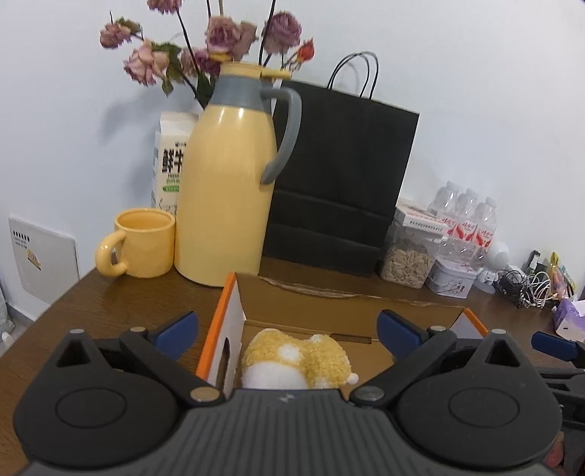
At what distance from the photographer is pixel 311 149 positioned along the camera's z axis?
0.477 meters

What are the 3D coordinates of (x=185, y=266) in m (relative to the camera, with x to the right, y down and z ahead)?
(-0.157, 0.041, 0.392)

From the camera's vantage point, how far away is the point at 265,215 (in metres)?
0.404

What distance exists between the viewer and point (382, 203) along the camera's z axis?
1.617 ft

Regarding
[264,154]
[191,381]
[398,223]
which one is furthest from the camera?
[398,223]

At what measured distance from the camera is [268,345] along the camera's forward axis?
0.233 meters

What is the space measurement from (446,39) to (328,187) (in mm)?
476

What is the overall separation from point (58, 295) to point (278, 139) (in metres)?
0.954

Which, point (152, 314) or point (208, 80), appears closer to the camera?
point (152, 314)

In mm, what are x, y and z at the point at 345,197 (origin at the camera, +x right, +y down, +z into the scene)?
(95, -73, 498)

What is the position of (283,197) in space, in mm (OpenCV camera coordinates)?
(-16, -73, 503)

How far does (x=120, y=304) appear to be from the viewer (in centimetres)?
30.3

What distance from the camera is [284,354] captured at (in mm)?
225

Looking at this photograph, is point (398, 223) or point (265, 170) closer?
point (265, 170)

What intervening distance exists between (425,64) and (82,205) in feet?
3.125

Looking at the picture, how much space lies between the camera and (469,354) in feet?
0.253

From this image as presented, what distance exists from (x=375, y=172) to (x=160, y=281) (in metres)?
0.397

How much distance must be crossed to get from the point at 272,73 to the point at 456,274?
1.667 ft

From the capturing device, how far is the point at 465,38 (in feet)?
1.469

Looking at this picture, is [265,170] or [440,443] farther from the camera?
[265,170]

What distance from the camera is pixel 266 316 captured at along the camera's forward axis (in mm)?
334

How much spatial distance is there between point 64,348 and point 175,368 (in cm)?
4.3

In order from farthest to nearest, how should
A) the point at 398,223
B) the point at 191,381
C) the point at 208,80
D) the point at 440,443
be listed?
the point at 398,223 → the point at 208,80 → the point at 191,381 → the point at 440,443
